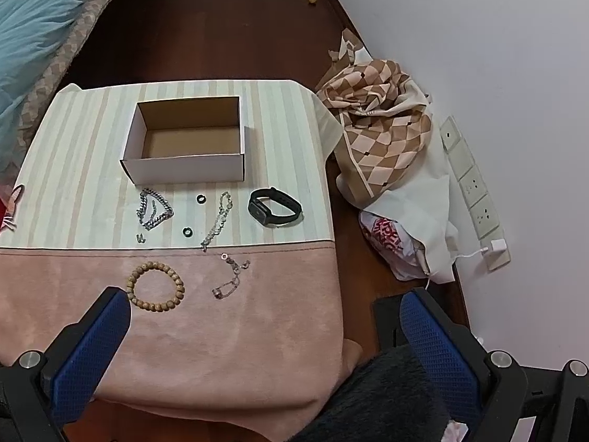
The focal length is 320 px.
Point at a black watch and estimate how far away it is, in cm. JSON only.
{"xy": [257, 208], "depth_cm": 45.0}
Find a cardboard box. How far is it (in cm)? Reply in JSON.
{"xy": [179, 140], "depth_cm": 53.7}
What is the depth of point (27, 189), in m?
0.48
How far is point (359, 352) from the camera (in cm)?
42.9
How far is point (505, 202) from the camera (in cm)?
61.0
